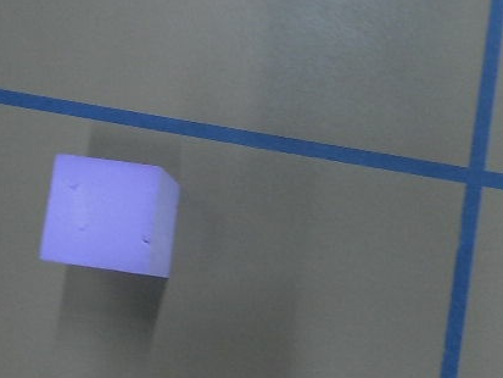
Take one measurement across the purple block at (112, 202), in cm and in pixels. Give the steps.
Physical size: about 5.9 cm
Edge pixels: (103, 267), (118, 161)
Size in pixels = sqrt((118 - 103)^2 + (267 - 161)^2) = 107 px
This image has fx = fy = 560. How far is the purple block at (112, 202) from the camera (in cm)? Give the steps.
Distance = focal length * physical size / size in pixels = 560 * 5.9 / 107 = 30.9 cm
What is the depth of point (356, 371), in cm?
34.6
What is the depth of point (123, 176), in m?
0.312
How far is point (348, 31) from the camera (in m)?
0.375
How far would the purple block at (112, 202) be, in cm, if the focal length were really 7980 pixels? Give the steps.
Distance = focal length * physical size / size in pixels = 7980 * 5.9 / 107 = 440.0 cm
